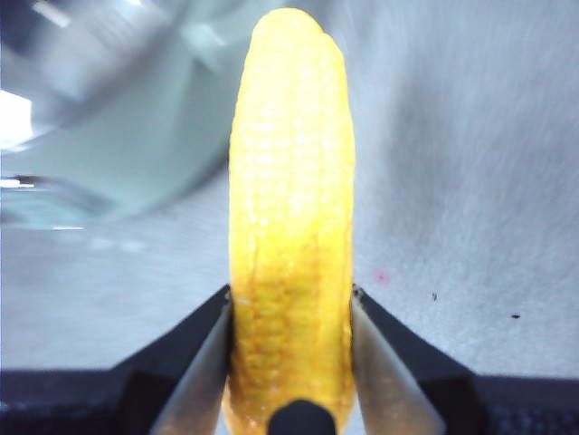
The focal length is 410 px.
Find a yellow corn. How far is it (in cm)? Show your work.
Location: (292, 135)
Edge pixels: (230, 221), (350, 221)
Size in the image = 350 - 230 = 120 px
Physical size ~ 3.3 cm
Distance = focal length * physical size / size in the image = 410 * 3.3 / 120 = 11.3 cm
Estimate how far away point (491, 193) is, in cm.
28.6
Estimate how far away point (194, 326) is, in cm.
10.0
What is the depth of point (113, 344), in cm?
28.8
